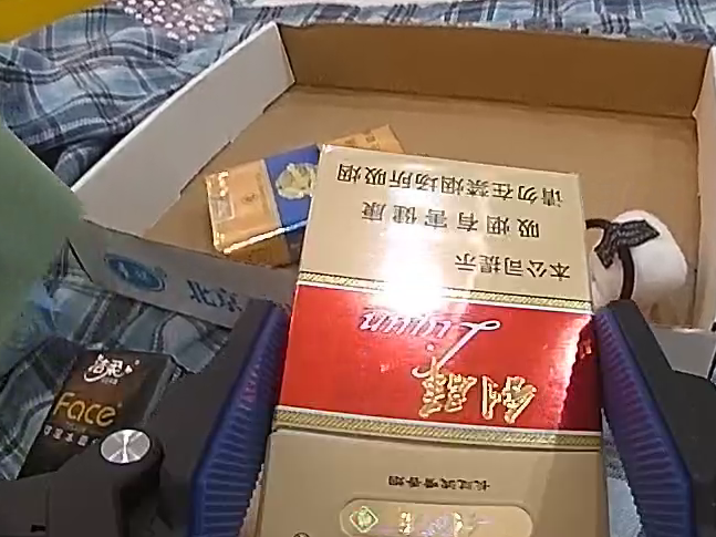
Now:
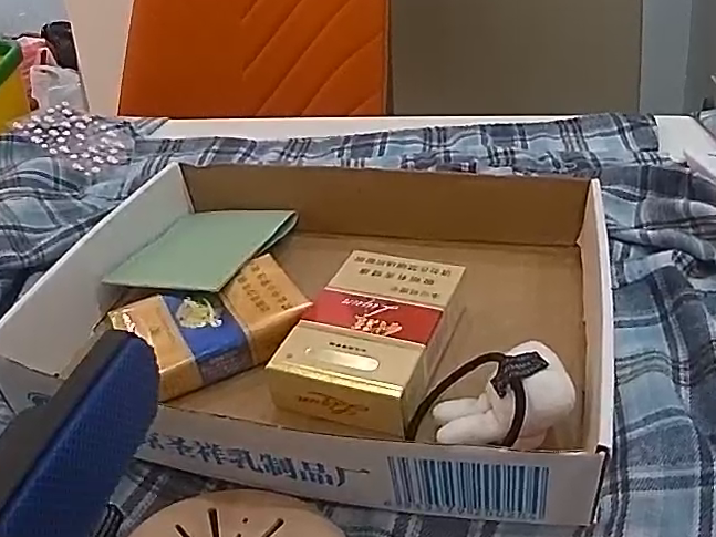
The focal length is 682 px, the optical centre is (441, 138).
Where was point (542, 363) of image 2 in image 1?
[652, 232]
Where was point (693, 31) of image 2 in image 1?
out of view
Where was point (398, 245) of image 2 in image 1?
[506, 109]
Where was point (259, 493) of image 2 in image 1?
hidden
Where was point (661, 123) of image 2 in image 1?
out of view
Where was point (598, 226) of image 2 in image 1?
out of view
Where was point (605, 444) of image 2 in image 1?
out of view
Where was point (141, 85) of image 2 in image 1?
out of view
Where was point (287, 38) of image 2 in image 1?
out of view
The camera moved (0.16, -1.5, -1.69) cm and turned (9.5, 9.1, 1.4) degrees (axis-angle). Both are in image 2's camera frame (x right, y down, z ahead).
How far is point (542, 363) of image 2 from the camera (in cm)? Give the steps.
Match in image 1: (652, 232)
Lens distortion: too large to triangulate
Depth ≈ 22.4 cm
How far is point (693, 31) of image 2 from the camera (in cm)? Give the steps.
Match in image 1: out of view, so can't triangulate
Depth ≈ 158.8 cm
